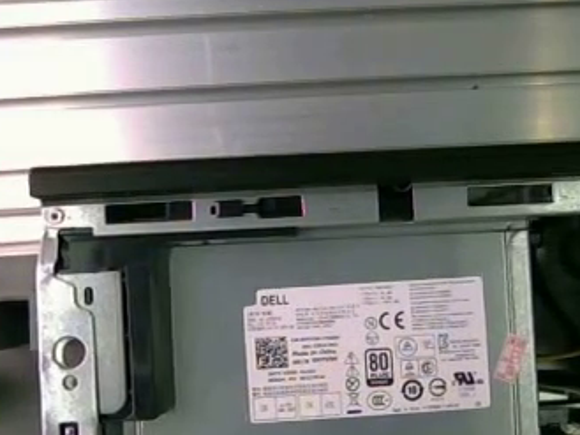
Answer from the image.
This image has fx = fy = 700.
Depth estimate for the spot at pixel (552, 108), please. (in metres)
~0.388 m.
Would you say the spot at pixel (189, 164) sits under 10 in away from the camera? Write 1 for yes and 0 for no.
1
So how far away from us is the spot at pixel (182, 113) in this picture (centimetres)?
~39.0 cm.
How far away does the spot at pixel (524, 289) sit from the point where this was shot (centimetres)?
~22.0 cm.
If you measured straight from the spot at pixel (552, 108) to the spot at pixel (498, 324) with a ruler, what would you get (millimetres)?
~209 mm.
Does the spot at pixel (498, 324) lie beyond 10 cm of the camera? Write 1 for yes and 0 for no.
1
